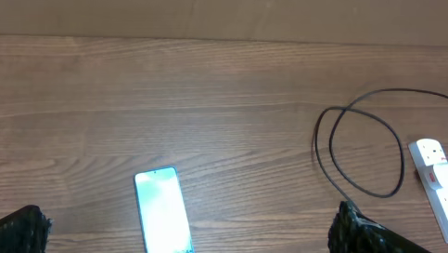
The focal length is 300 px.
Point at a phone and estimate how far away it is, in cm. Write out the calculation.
Location: (161, 209)
Endpoints: (141, 222), (185, 214)
Apparent span = √((185 − 141)² + (222 − 214)²) = 45 px
True span ≈ 7.5 cm
Distance from the camera = focal length × true span ÷ apparent span = 300 × 7.5 ÷ 45 = 50.0 cm
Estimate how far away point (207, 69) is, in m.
0.644
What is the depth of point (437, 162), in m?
0.626
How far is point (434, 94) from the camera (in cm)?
73.1
